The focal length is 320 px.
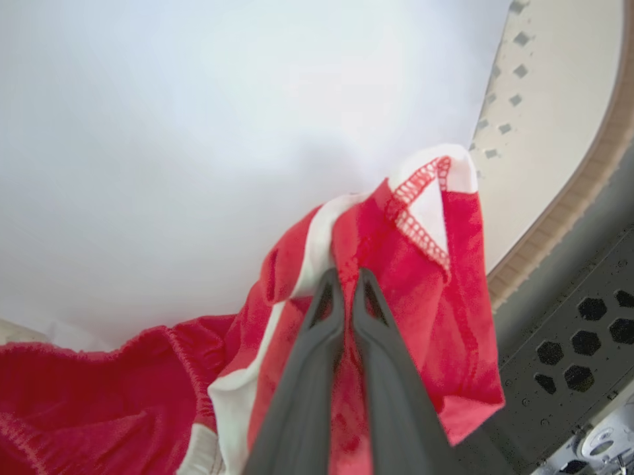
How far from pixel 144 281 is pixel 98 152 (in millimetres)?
75

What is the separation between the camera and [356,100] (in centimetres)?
18.1

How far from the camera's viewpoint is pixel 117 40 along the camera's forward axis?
15.5cm

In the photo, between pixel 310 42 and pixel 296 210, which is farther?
pixel 296 210

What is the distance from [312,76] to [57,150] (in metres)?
0.13

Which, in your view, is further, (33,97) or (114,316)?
(114,316)

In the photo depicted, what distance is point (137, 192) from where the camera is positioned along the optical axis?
181 mm

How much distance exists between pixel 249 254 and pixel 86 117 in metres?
0.11

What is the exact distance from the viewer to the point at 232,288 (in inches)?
8.28

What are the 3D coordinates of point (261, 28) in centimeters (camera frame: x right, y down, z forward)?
(-2.7, -10.3, 16.2)

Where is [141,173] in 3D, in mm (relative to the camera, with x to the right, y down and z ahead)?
(-93, -34, 178)

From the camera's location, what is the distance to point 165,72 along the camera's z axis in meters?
0.16

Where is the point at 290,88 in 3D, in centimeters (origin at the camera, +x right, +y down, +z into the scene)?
(-1.4, -7.9, 17.5)

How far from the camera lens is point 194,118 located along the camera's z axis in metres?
0.17

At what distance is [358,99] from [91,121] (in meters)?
0.14

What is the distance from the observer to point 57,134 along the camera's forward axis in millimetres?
164

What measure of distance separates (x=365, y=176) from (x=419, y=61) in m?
0.07

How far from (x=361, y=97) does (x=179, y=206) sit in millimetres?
119

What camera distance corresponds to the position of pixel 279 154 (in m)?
0.19

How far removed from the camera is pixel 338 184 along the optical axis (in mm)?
193
